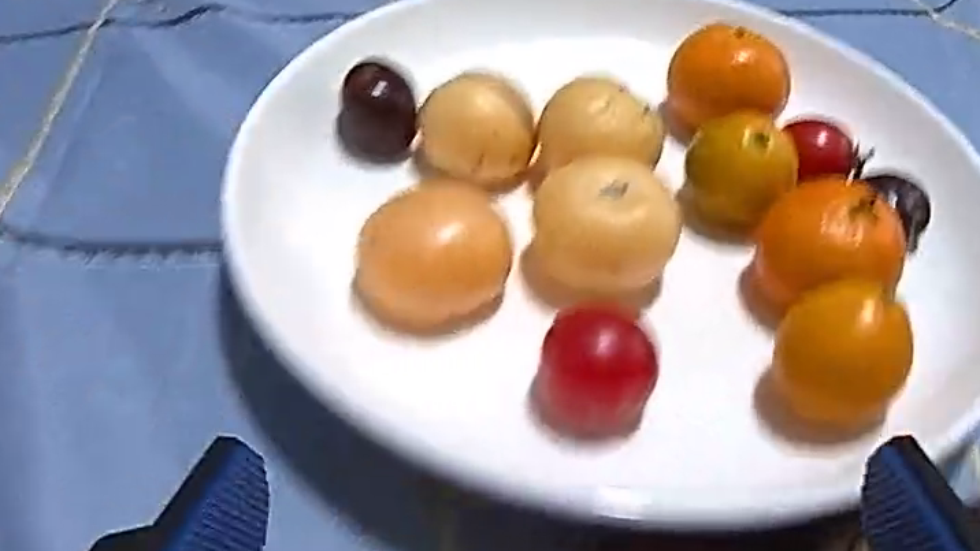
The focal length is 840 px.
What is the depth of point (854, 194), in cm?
23.7
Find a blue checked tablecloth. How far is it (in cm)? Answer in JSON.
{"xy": [55, 92], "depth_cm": 32.7}
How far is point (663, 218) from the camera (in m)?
0.241
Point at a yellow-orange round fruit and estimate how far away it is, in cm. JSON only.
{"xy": [838, 350], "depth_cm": 20.2}
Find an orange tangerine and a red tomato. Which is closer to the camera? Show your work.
Orange tangerine: at (830, 233), depth ≈ 23.2 cm
Red tomato: at (597, 369), depth ≈ 20.3 cm
Depths: 20.3 < 23.2
Answer: red tomato
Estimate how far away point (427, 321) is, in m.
0.236
